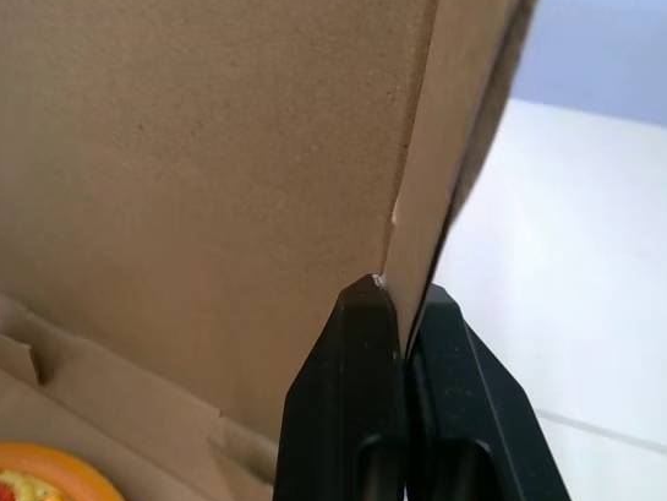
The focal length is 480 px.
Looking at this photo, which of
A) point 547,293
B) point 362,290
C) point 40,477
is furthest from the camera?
point 547,293

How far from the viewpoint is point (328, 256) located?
11.2cm

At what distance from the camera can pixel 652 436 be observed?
0.820 feet

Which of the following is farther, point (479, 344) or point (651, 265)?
point (651, 265)

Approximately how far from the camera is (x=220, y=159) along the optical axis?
0.367 feet

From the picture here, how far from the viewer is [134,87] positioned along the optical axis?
111 millimetres

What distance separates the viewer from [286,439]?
62 millimetres

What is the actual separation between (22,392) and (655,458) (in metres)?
0.328

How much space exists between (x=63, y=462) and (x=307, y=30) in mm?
217

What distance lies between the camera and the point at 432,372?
0.065m

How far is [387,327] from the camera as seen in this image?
7.1 cm

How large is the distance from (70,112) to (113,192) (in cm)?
2.5

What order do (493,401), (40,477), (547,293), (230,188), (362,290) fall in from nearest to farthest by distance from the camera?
1. (493,401)
2. (362,290)
3. (230,188)
4. (40,477)
5. (547,293)

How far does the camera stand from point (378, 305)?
0.256ft

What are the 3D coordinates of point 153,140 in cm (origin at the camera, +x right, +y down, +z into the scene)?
(-4.5, -2.7, 11.9)

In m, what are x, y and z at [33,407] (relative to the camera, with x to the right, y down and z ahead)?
(-0.150, 0.079, 0.244)

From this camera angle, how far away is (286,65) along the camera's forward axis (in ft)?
0.289

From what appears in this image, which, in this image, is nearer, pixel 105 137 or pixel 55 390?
pixel 105 137

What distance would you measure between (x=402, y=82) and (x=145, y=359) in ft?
0.619

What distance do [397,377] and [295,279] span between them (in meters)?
0.064

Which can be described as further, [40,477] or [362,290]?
[40,477]

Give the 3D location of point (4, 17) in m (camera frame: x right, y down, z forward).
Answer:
(-0.081, -0.057, 0.118)

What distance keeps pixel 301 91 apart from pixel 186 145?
0.039 metres
